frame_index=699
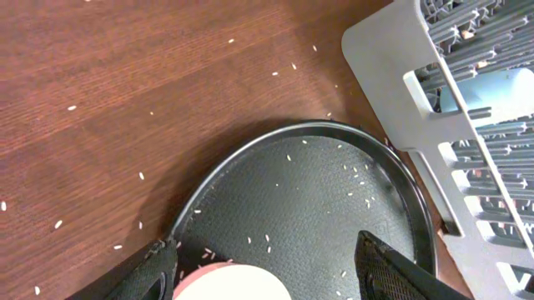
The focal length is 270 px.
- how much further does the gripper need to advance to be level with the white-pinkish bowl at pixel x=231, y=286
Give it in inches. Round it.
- 3 inches.
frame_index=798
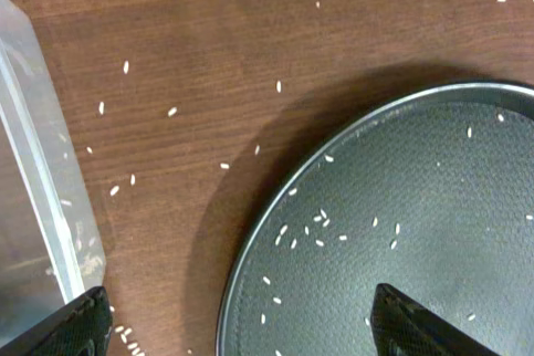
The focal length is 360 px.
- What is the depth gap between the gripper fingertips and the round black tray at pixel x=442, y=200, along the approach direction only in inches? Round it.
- 7 inches.
